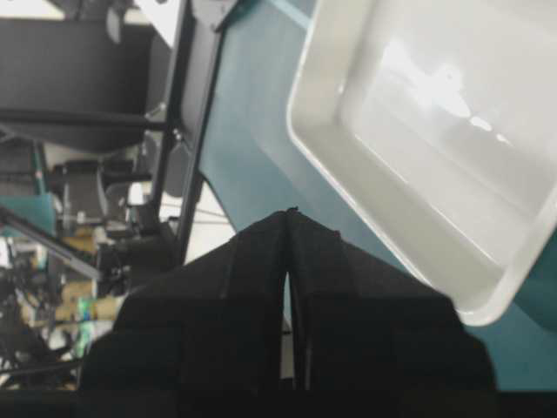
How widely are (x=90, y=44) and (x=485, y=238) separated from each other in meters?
1.669

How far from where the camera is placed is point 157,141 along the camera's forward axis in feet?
3.267

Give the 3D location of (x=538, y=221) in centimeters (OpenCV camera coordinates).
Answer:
(13.6, 0.2, 29.2)

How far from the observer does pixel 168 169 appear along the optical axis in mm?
976

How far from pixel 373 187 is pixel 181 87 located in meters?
0.562

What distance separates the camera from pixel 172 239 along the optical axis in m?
0.950

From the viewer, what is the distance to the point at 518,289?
307 millimetres

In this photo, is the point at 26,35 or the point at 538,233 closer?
the point at 538,233

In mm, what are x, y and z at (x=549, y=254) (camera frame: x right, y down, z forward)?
(155, 21, 320)

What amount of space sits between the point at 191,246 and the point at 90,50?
1.145 meters

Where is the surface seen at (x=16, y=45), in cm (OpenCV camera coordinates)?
(-78.7, -52.3, 172.2)

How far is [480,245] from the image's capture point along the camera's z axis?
1.191 ft

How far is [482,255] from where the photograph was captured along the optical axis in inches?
14.22

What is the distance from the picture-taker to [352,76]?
19.15 inches

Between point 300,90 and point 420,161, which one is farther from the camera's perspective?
point 300,90

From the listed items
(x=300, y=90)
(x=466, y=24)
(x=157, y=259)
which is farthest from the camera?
(x=157, y=259)

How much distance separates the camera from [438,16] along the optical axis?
395 millimetres

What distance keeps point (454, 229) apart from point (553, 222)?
0.099m

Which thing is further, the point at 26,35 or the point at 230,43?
the point at 26,35

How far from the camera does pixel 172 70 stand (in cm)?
90.1

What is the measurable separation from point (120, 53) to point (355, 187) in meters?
1.559

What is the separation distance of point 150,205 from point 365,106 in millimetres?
613

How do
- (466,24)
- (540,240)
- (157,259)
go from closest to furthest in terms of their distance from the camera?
1. (540,240)
2. (466,24)
3. (157,259)
